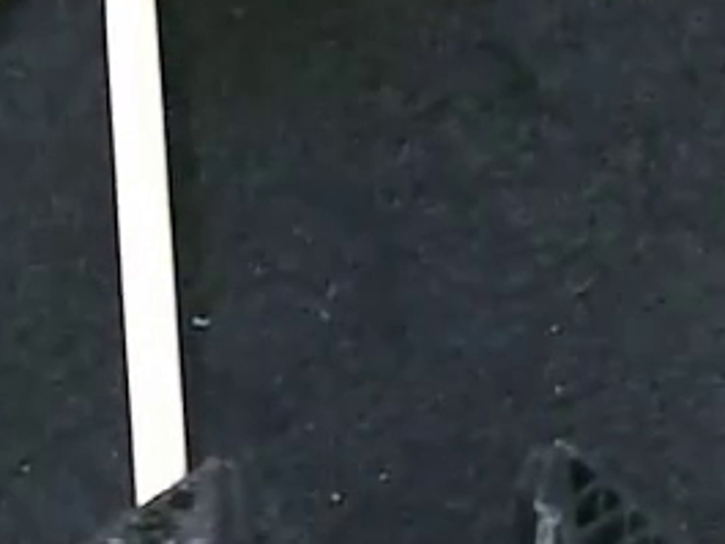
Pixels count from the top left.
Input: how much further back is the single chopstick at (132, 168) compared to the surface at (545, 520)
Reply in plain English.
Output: I'd say 2.5 cm.
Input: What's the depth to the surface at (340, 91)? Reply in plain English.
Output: Around 14.4 cm.
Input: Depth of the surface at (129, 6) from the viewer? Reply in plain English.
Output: Maybe 14.4 cm.
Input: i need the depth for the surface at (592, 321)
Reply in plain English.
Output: About 14.1 cm from the camera.
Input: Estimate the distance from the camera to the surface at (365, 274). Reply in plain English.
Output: Close to 14.1 cm.
